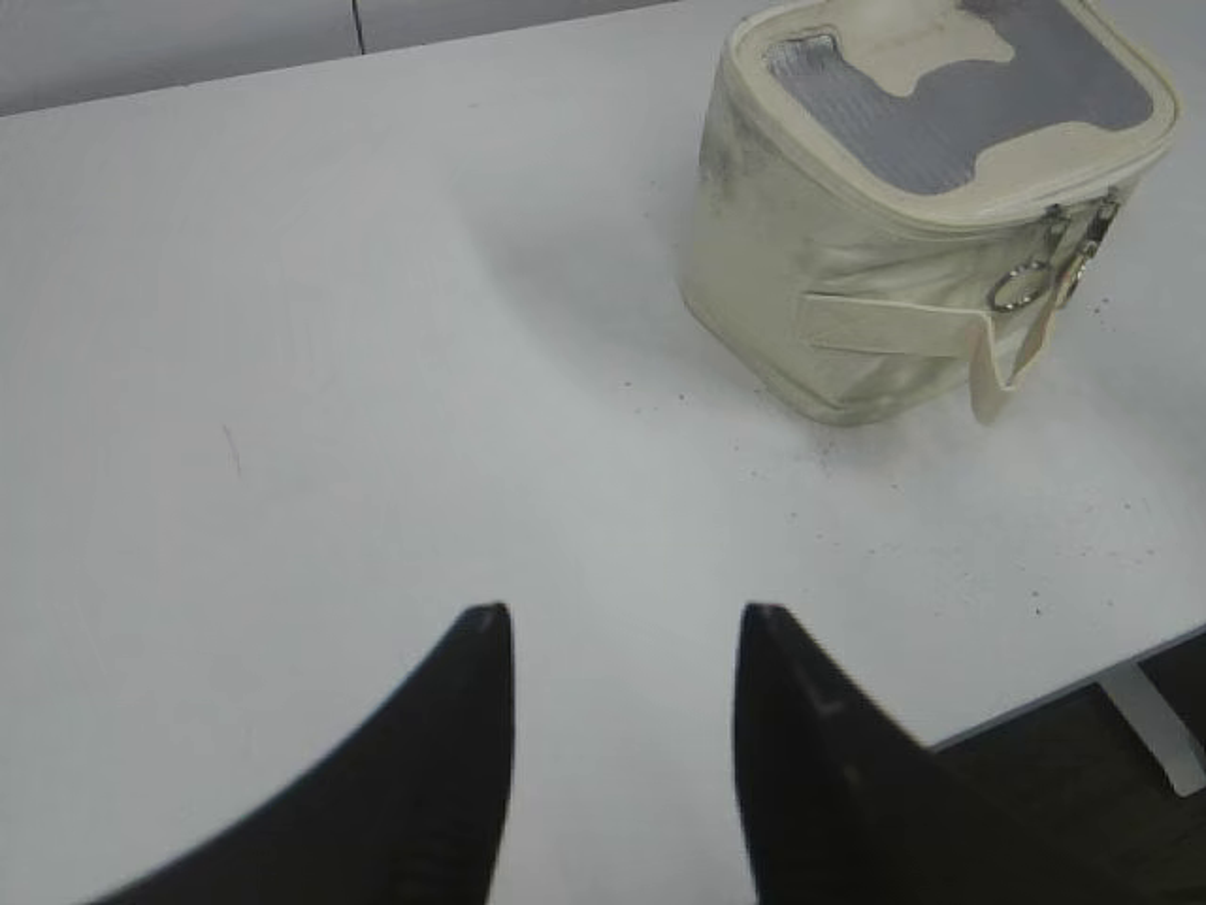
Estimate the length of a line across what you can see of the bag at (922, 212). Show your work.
Actual size: about 17.9 cm
Edges: (696, 212), (1116, 212)
Apparent size = 1116 - 696 = 420 px
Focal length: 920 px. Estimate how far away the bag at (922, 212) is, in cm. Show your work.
Distance = focal length * actual size / apparent size = 920 * 17.9 / 420 = 39.2 cm
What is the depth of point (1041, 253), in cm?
39.3
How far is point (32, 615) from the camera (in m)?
0.373
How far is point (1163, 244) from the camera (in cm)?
54.5
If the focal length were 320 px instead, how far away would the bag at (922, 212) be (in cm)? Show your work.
Distance = focal length * actual size / apparent size = 320 * 17.9 / 420 = 13.6 cm
